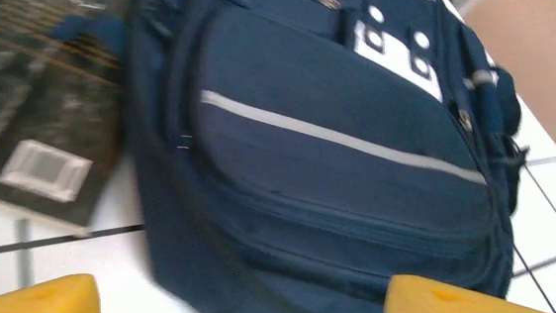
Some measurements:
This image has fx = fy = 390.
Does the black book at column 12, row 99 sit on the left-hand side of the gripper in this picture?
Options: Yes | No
Yes
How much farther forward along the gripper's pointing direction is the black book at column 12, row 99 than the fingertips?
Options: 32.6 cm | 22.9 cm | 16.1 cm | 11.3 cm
16.1 cm
